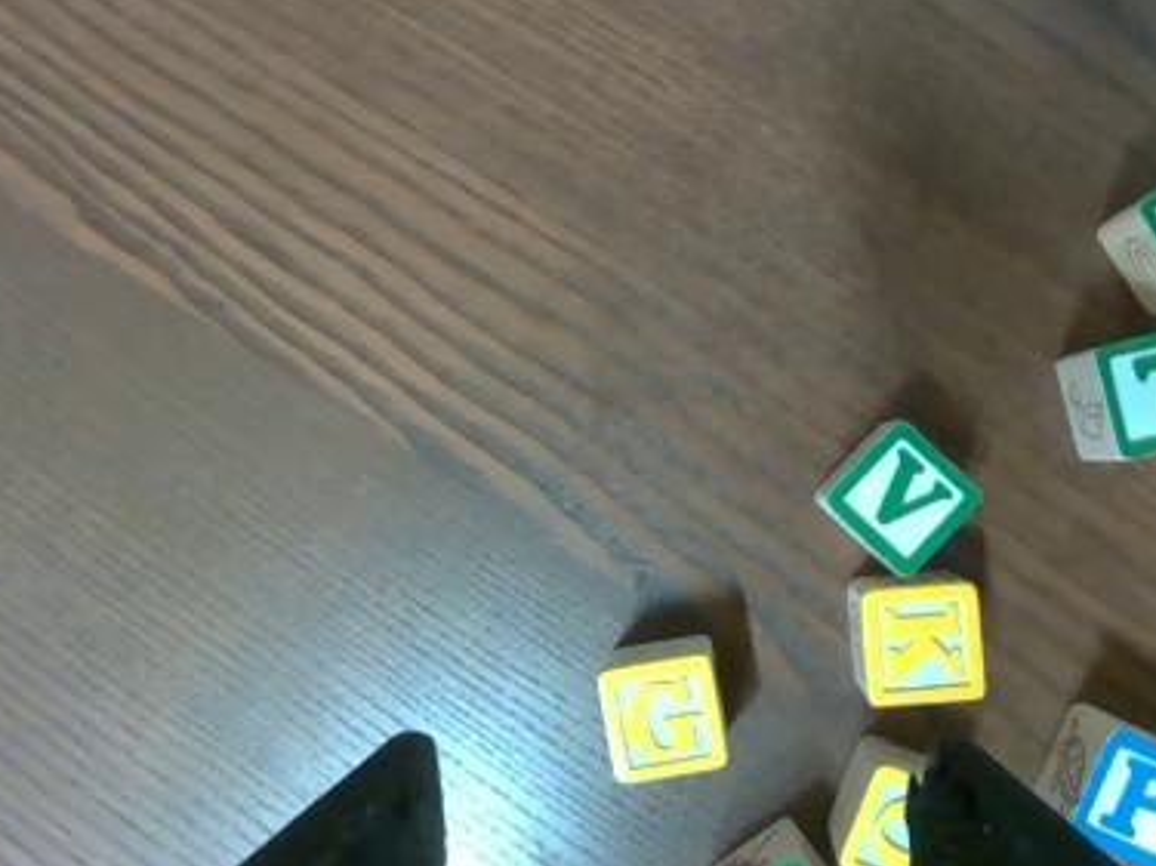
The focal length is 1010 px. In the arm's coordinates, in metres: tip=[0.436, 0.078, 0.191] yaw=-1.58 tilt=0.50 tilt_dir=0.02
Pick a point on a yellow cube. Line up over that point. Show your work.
Yellow cube: pixel (658, 679)
Where the gripper would land: (677, 588)
Error right in the picture ~ -0.005 m
Error up in the picture ~ -0.021 m
Picture right, in the arm's axes = (cos(yaw), sin(yaw)) = (cos(-1.58), sin(-1.58)) = (-0.009, -1.000)
Picture up, in the arm's axes = (-sin(yaw), cos(yaw)) = (1.000, -0.009)
Move = error right * picture right + error up * picture up = -0.005 * (-0.009, -1.000) + (-0.021) * (1.000, -0.009) = (-0.021, 0.005) m
New position = tip + move = (0.436, 0.078) + (-0.021, 0.005) = (0.415, 0.083) m
Distance to move = sqrt((-0.021)**2 + 0.005**2) = 0.022 m
Lined up before moving (within 0.02 m)? 0.022 >= 0.02, so no
